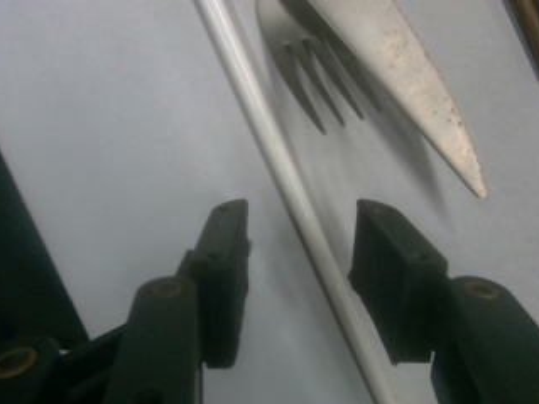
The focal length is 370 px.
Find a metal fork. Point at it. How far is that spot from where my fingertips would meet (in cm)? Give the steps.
Where the fingertips would meet: pixel (297, 224), depth ≈ 11.2 cm
Metal fork: pixel (299, 38), depth ≈ 11.7 cm
Forward = object depth - fingertip depth = 11.7 - 11.2 = 0.5 cm
Right of the fingertips ≈ 0.1 cm
Down from the fingertips ≈ -5.9 cm
Distance = √(forward² + right² + down²) = √(0.5² + 0.1² + (-5.9)²) = 5.9 cm
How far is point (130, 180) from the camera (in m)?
0.123
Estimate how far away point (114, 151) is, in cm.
12.2
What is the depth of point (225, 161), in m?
0.123
